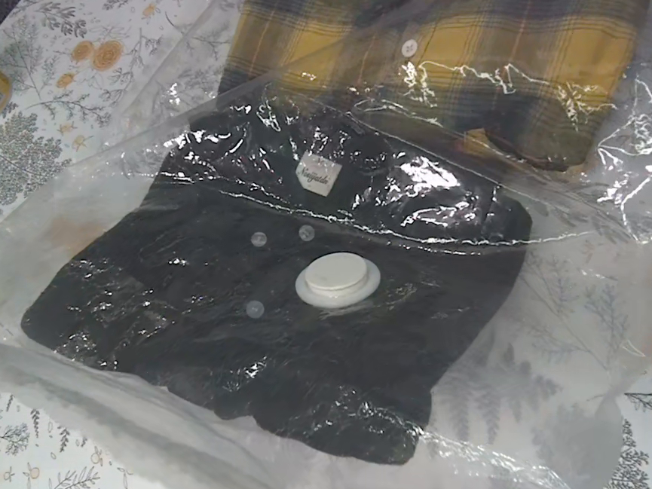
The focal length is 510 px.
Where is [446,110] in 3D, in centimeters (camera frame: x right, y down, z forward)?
(8.5, -8.7, 36.6)

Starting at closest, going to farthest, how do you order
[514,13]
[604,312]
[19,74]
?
[604,312] → [514,13] → [19,74]

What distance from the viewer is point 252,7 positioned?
456mm

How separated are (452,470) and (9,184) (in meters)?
0.507

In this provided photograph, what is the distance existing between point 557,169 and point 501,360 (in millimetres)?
124

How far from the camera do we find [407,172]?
0.370 meters

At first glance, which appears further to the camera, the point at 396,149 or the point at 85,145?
the point at 85,145

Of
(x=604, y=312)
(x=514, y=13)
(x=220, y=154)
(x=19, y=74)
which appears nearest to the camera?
(x=604, y=312)

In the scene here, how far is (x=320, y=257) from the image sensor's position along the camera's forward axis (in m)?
0.367

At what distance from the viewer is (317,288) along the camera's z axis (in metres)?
0.355

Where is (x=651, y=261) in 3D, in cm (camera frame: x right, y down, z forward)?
(20.7, 1.1, 32.9)

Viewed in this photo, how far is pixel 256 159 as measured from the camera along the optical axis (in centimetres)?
41.0

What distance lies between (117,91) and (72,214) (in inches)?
5.42

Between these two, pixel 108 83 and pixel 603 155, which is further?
pixel 108 83

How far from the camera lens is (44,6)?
2.111ft

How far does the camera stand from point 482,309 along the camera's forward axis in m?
0.332

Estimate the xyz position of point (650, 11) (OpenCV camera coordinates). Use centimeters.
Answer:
(24.7, -16.4, 40.4)

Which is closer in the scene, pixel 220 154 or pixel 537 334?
pixel 537 334

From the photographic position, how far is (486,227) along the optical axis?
349mm

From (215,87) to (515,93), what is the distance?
28.4 cm

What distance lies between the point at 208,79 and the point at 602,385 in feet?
1.366

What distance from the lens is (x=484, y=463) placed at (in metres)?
0.306

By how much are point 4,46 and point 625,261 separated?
710mm
